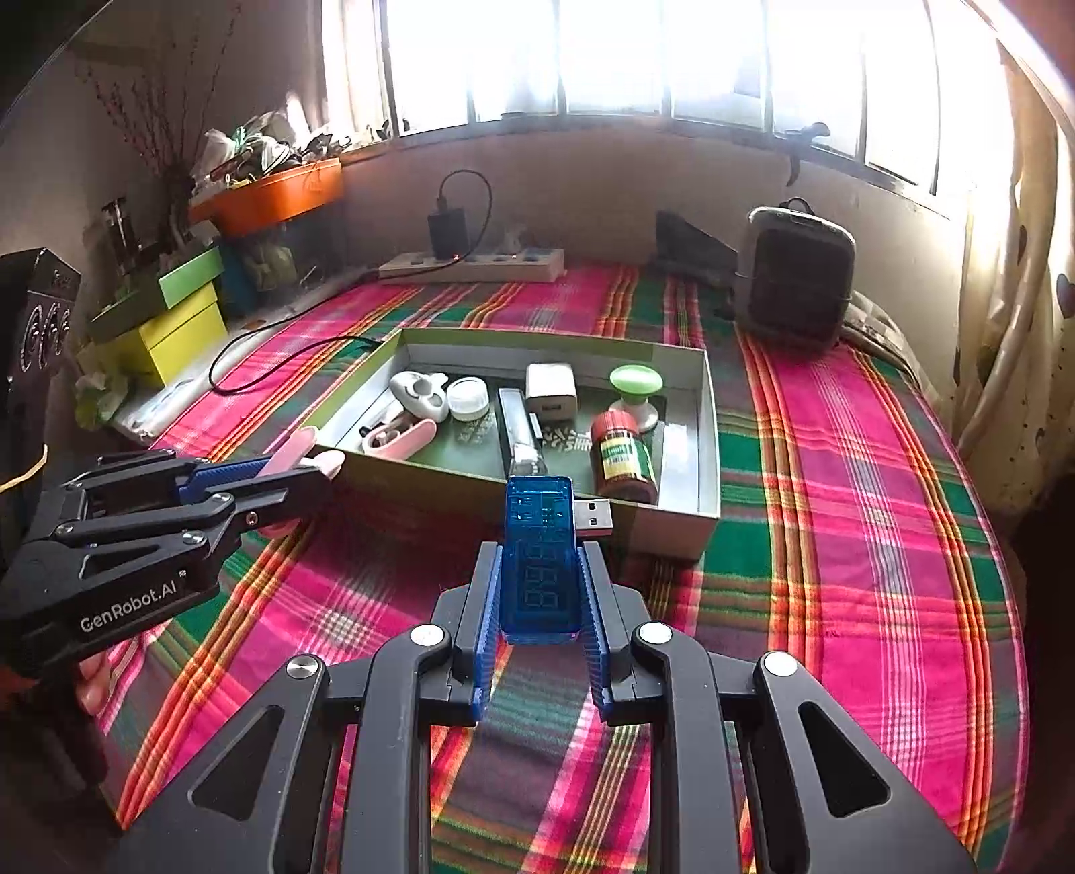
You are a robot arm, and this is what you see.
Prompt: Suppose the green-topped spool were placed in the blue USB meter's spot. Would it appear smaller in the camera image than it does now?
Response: no

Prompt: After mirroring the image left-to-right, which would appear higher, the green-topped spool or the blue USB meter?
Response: the green-topped spool

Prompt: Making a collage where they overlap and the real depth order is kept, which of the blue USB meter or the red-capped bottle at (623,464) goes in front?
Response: the blue USB meter

